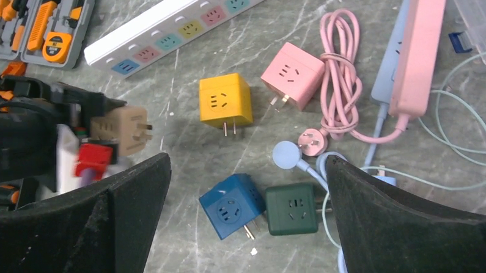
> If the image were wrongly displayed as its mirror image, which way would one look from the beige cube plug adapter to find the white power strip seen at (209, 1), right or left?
Left.
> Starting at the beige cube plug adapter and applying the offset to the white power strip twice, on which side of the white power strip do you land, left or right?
Right.
